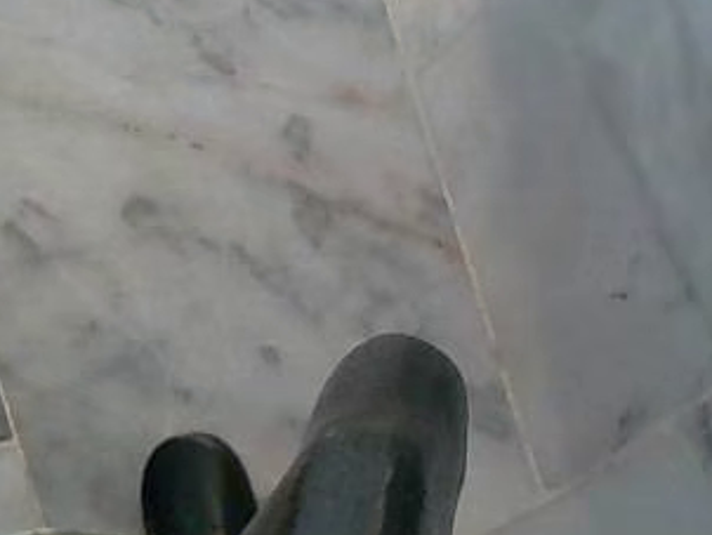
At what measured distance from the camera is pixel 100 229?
657 mm

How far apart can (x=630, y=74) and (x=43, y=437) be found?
46.5 cm

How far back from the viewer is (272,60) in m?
0.661

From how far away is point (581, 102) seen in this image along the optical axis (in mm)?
654

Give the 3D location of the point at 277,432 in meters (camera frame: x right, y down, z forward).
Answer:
(-0.052, 0.111, 0.643)

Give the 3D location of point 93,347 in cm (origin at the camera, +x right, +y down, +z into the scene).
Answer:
(-17.1, 5.4, 65.0)

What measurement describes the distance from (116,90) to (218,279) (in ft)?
0.465

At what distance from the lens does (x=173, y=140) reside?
0.660 m

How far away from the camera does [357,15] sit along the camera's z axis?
2.168 ft

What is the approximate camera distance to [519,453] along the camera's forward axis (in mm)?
637

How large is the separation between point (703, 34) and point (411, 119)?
216 mm

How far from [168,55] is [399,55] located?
154mm

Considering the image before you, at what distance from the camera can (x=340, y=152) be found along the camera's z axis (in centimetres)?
65.5

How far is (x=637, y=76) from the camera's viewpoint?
65.4 cm

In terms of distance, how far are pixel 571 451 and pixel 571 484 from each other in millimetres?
23

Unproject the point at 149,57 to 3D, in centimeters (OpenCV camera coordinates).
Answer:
(-13.5, -13.8, 66.4)

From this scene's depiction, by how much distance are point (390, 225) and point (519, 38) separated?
0.157 metres

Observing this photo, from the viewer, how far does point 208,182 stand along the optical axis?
657 millimetres
